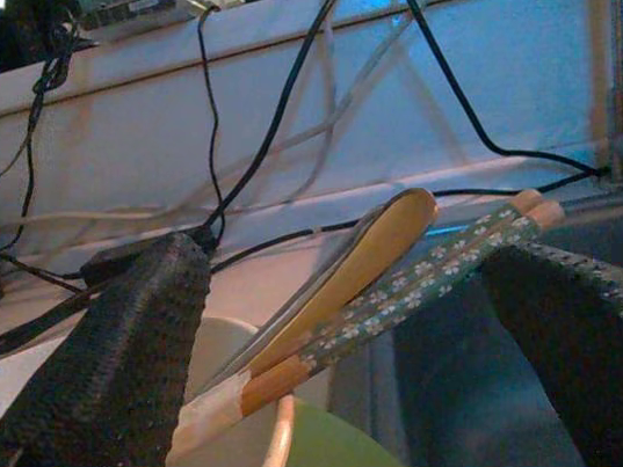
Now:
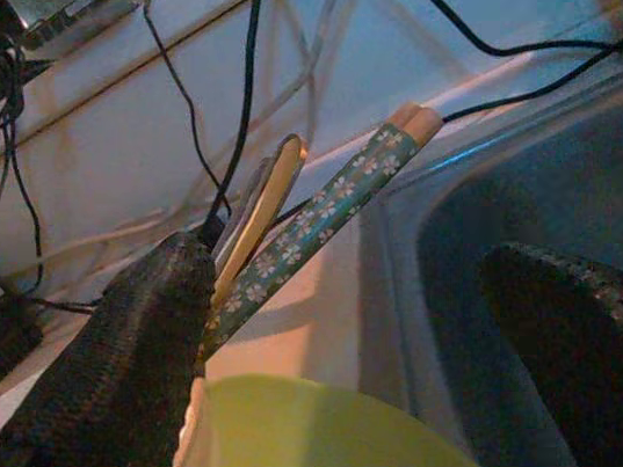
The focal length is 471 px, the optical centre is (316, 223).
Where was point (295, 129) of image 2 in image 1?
[303, 165]
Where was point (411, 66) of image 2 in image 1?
[420, 139]
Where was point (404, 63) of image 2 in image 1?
[415, 135]
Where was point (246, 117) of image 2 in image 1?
[268, 142]
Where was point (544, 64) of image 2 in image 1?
[532, 169]
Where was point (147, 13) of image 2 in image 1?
[201, 27]
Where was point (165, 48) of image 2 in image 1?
[207, 60]
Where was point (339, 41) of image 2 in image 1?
[364, 100]
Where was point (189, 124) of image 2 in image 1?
[208, 134]
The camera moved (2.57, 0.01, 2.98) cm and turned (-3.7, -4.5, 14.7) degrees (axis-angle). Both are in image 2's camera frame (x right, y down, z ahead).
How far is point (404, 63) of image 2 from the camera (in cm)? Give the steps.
Match in image 1: (415, 135)
Lens distortion: small
Corrected for the turn = (415, 135) rotated by (3.7, 4.5, -14.7) degrees = (425, 74)
Disparity in x = 425 − 404 = 21 px
Pixels from centre = 425 − 316 = 109 px
Depth = (focal length × move right − pixels from centre × move ahead) ÷ disparity = (471 × 2.57 − 109 × 2.98) ÷ 21 = (1210.47 − 324.82) ÷ 21 = 885.65 ÷ 21 = 42.2 cm
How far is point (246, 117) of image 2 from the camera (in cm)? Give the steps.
Match in image 1: (268, 142)
Lens distortion: small
Corrected for the turn = (268, 142) rotated by (3.7, 4.5, -14.7) degrees = (281, 122)
Disparity in x = 281 − 246 = 35 px
Pixels from centre = 281 − 316 = -35 px
Depth = (focal length × move right − pixels from centre × move ahead) ÷ disparity = (471 × 2.57 − (-35) × 2.98) ÷ 35 = (1210.47 − (-104.3)) ÷ 35 = 1314.77 ÷ 35 = 37.6 cm
